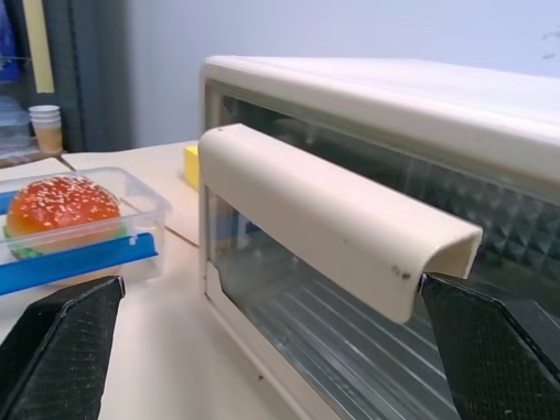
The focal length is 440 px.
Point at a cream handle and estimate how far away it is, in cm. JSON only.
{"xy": [331, 221], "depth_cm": 12.3}
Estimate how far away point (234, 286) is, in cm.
28.5
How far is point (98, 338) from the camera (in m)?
0.086
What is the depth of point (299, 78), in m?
0.183
